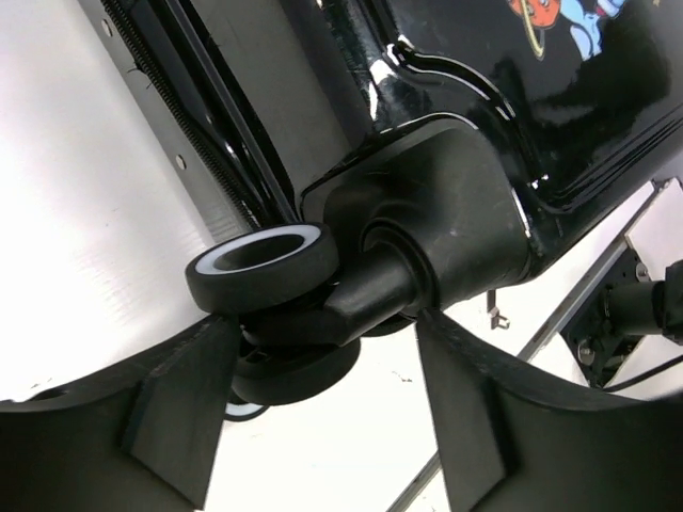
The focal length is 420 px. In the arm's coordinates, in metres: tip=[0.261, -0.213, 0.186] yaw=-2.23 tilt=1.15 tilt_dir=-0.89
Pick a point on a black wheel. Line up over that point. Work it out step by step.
Black wheel: pixel (275, 376)
Where the gripper would land: (325, 306)
Error right in the picture ~ -0.018 m
Error up in the picture ~ -0.024 m
Picture right, in the arm's axes = (cos(yaw), sin(yaw)) = (cos(-2.23), sin(-2.23)) = (-0.612, -0.790)
Picture up, in the arm's axes = (-sin(yaw), cos(yaw)) = (0.790, -0.612)
Move = error right * picture right + error up * picture up = -0.018 * (-0.612, -0.790) + (-0.024) * (0.790, -0.612) = (-0.008, 0.029) m
New position = tip + move = (0.261, -0.213) + (-0.008, 0.029) = (0.253, -0.184) m
Distance to move = sqrt((-0.008)**2 + 0.029**2) = 0.030 m
Lined up already (within 0.02 m)? 0.030 >= 0.02, so no
